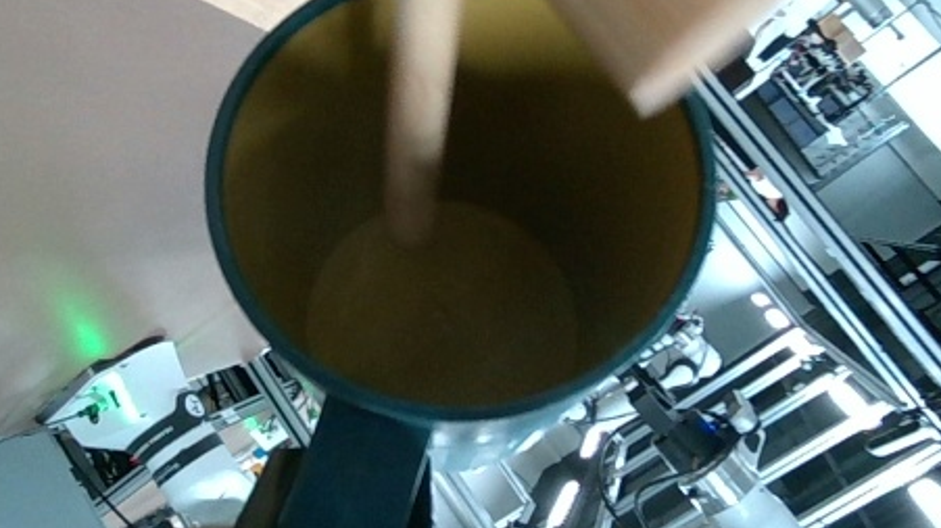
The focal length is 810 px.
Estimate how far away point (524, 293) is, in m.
0.18
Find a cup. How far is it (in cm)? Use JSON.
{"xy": [572, 184], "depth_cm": 16.4}
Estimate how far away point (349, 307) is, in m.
0.18
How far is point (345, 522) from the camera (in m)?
0.12
